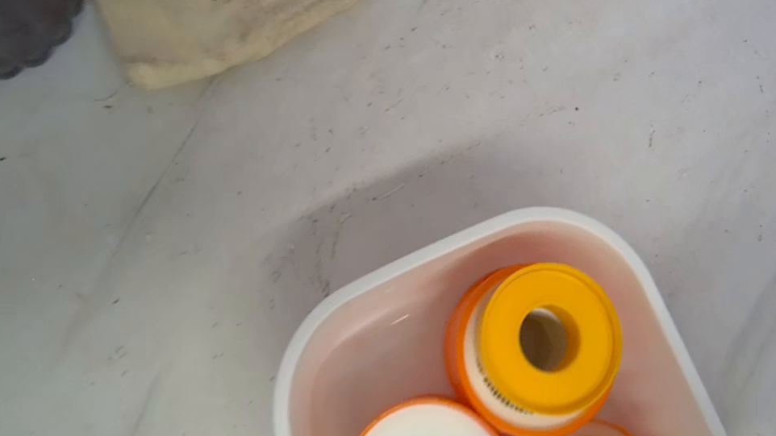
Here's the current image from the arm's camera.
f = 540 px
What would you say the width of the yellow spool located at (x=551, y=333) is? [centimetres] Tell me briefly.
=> Best guess: 5.9 cm.
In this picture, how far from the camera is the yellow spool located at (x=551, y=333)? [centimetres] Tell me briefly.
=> I'd estimate 23.2 cm.
